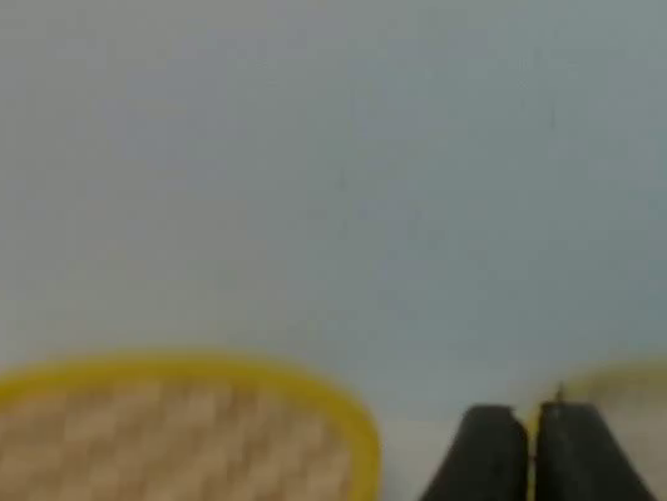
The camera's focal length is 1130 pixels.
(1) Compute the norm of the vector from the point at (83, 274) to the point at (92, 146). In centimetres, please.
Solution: Estimated: 7.7 cm.
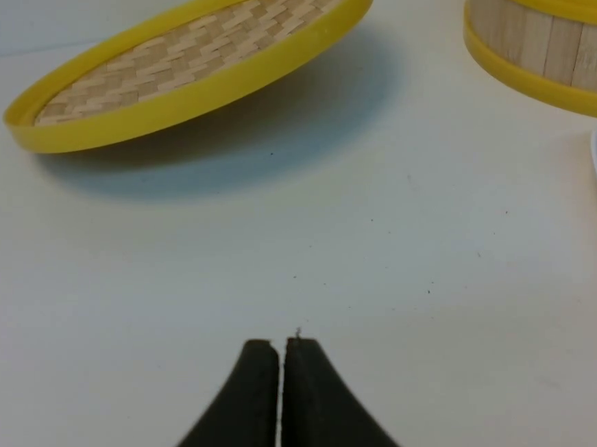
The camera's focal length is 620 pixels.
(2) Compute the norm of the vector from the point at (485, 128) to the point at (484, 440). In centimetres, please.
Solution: Estimated: 21.6 cm.
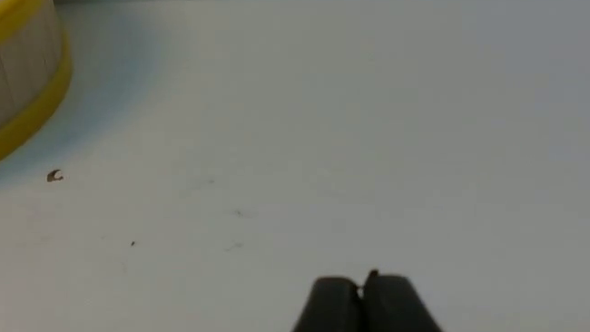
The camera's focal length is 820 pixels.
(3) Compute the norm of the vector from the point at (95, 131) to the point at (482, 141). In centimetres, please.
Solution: Estimated: 20.5 cm.
